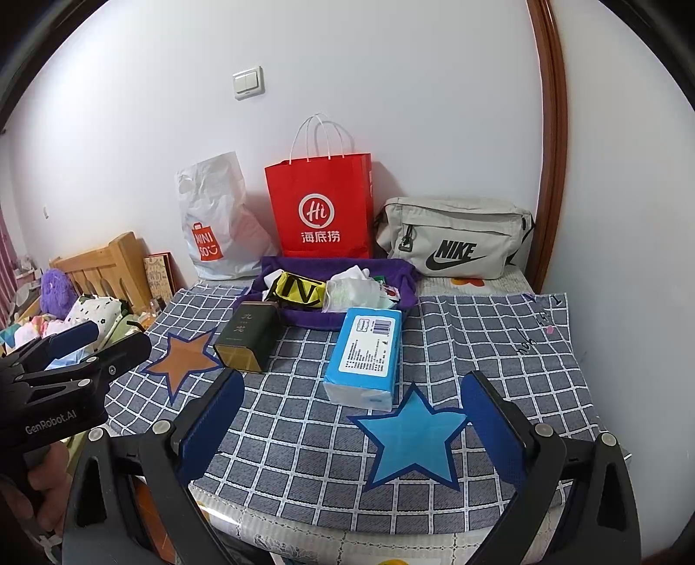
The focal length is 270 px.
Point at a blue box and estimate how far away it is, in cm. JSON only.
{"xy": [360, 373], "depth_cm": 33.5}
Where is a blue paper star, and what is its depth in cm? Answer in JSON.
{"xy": [413, 438], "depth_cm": 30.1}
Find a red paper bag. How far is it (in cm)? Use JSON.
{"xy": [322, 203], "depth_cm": 57.4}
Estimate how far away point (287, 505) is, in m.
0.234
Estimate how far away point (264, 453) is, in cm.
29.7
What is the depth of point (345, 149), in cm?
60.8
